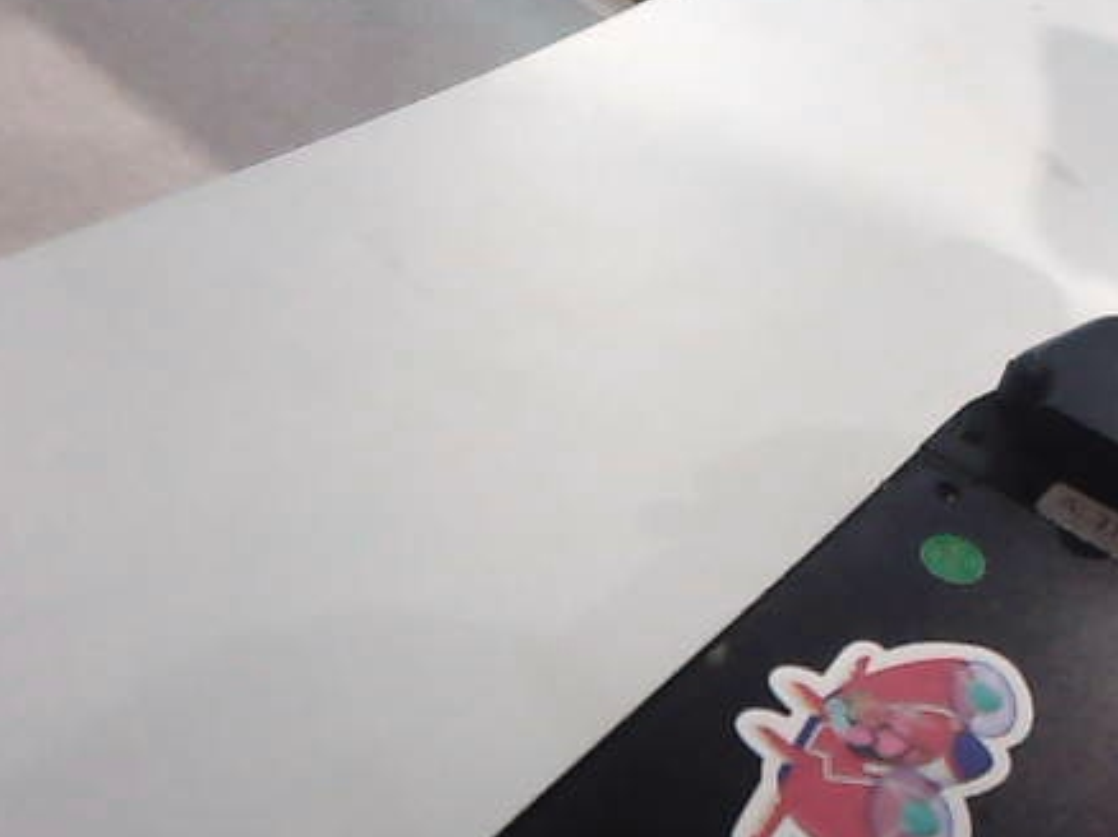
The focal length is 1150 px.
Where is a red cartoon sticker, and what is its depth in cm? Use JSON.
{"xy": [879, 751], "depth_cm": 15.9}
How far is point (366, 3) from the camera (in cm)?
140.3
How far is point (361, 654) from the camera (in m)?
0.18
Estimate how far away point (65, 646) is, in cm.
17.2
